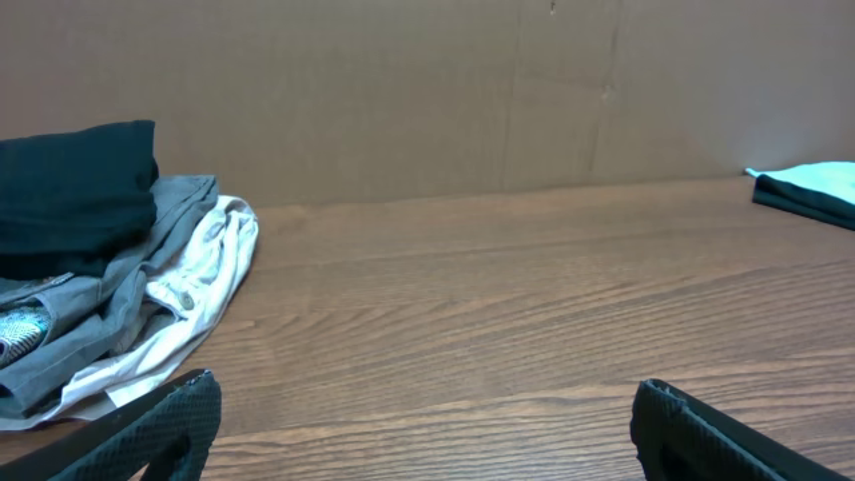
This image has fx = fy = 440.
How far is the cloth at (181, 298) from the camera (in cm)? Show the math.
Actual size ≈ 24.7 cm
Opposite edges: (66, 416), (256, 222)
Size in the image = √((256 − 66)² + (416 − 222)²) = 272 px
Depth = focal length × actual size / size in the image = 440 × 24.7 / 272 = 40.0 cm
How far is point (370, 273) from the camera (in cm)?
45.7
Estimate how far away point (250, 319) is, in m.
0.389
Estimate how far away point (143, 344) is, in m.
0.332
